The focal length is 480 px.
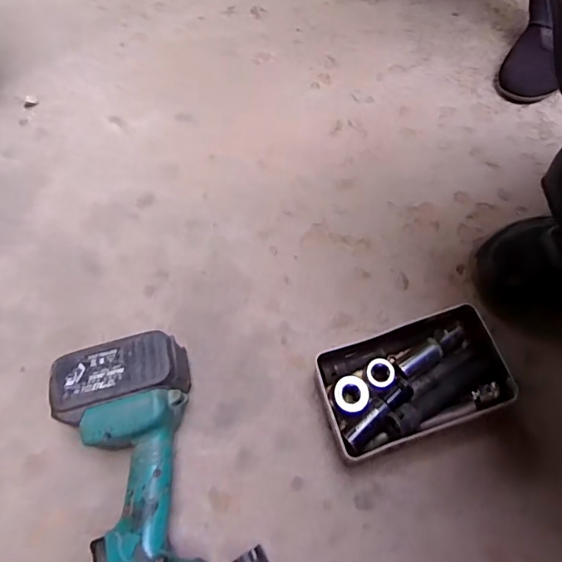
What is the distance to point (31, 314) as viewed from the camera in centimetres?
55.5

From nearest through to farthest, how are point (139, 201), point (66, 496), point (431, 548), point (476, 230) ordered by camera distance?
1. point (431, 548)
2. point (66, 496)
3. point (476, 230)
4. point (139, 201)

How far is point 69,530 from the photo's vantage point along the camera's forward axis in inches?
18.52

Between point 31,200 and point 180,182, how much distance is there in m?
0.185

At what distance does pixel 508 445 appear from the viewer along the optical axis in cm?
45.3

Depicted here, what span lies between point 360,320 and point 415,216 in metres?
0.153

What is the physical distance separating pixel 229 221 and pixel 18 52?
46.2 centimetres

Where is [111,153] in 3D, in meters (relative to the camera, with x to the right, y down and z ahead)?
(-0.222, -0.177, 0.648)

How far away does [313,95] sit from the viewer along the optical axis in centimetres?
66.6

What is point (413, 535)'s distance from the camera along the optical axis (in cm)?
42.7

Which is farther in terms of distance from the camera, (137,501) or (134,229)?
(134,229)

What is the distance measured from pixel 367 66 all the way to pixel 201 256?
38.4cm

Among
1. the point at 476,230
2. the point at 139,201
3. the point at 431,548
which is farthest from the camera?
the point at 139,201

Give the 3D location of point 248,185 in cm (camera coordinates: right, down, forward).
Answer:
(-3.7, -12.7, 60.8)

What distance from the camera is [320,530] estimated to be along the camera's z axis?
17.21 inches

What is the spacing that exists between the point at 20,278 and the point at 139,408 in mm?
250

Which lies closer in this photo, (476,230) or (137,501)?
(137,501)

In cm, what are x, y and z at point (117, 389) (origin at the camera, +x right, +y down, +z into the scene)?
(-13.7, 8.8, 43.9)

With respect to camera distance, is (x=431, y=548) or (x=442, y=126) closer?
(x=431, y=548)

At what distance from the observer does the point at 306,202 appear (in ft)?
1.920

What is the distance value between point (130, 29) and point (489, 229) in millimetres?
634

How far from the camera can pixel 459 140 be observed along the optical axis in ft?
1.994

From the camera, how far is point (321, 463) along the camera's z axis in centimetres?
46.1
